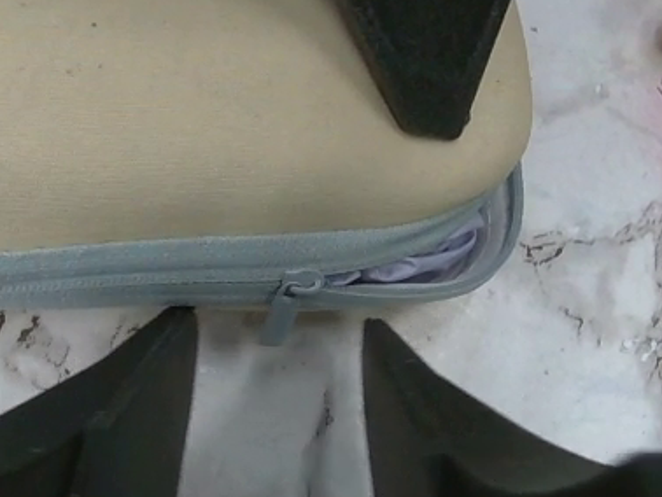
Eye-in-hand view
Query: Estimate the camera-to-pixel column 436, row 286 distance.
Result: around 6.1 inches
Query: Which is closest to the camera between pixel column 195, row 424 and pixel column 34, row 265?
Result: pixel column 34, row 265
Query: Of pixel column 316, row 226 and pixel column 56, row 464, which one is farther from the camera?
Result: pixel column 316, row 226
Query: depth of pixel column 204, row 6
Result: around 4.8 inches
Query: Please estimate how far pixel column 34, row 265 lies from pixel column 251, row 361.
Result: around 2.4 inches
